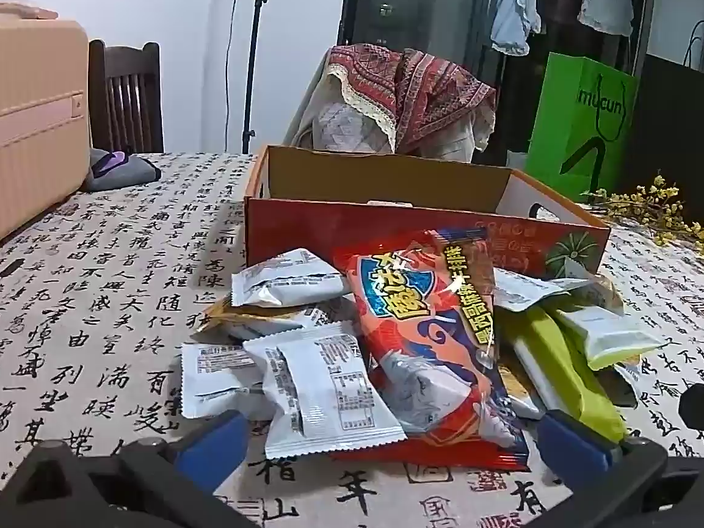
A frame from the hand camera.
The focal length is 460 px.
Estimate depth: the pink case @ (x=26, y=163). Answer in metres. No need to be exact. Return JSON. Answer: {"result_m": 0.36}
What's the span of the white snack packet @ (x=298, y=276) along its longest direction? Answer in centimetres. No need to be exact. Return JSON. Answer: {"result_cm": 7}
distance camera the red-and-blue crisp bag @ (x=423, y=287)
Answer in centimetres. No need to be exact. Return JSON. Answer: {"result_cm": 27}
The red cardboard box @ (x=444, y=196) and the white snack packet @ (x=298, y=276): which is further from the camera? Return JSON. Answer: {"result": "red cardboard box"}
